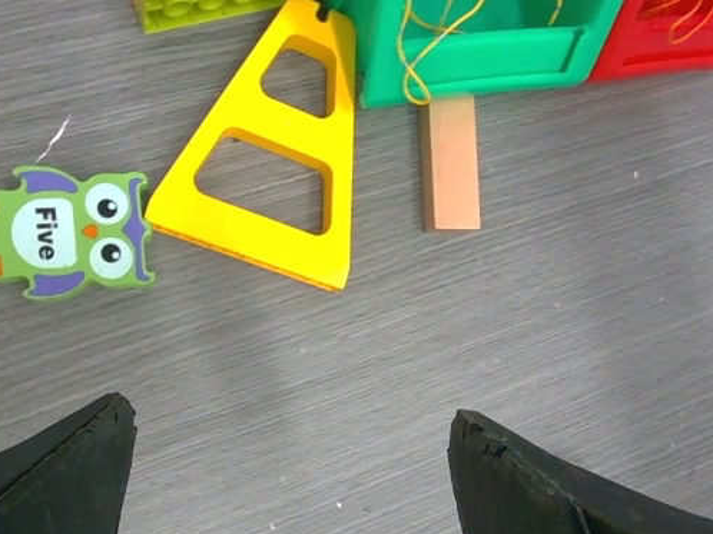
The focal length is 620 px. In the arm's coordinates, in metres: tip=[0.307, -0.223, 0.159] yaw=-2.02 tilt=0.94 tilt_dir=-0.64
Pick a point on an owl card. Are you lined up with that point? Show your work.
Owl card: at (65, 232)
Where the gripper would land, going straight down: (215, 398)
Offset right in the picture ≈ -0.065 m
Offset up in the picture ≈ 0.071 m
Picture right, in the arm's axes = (cos(yaw), sin(yaw)) = (cos(-2.02), sin(-2.02)) = (-0.434, -0.901)
Picture up, in the arm's axes = (-sin(yaw), cos(yaw)) = (0.901, -0.434)
Move = offset right · picture right + offset up · picture up = -0.065 · (-0.434, -0.901) + 0.071 · (0.901, -0.434) = (0.092, 0.028) m
New position = tip + move = (0.307, -0.223) + (0.092, 0.028) = (0.399, -0.195) m
Distance to move = √(0.092² + 0.028²) = 0.096 m
Lined up (within 0.02 m)? 0.096 ≥ 0.02, so no
